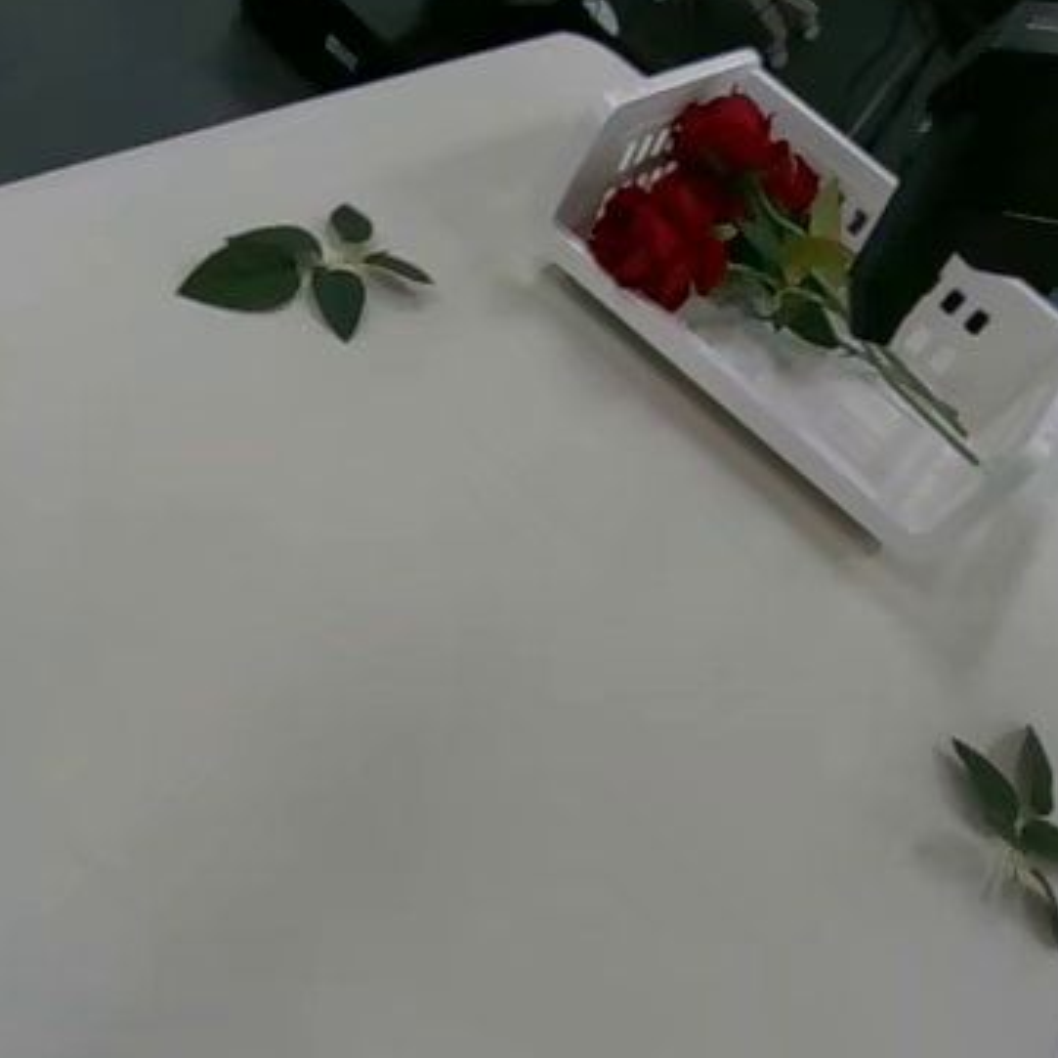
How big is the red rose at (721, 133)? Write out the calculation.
Actual span: about 7.2 cm
Endpoints: (675, 133), (772, 133)
Span in pixels = 772 - 675 = 97 px
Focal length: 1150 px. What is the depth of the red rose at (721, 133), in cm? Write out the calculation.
Depth = focal length * actual span / span in pixels = 1150 * 7.2 / 97 = 85.4 cm
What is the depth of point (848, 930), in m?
0.570
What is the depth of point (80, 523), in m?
0.518
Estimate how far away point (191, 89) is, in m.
2.085
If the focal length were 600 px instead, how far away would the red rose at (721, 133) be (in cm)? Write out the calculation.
Depth = focal length * actual span / span in pixels = 600 * 7.2 / 97 = 44.5 cm
